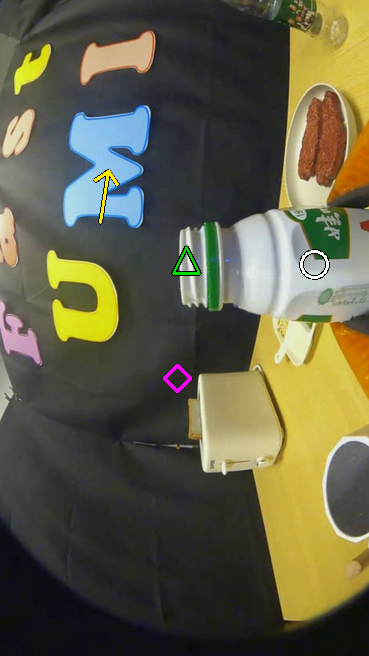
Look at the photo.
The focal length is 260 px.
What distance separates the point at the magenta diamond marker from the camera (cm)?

96.3 cm

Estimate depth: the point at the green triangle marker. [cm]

10.5 cm

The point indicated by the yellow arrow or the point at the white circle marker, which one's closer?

the point at the white circle marker

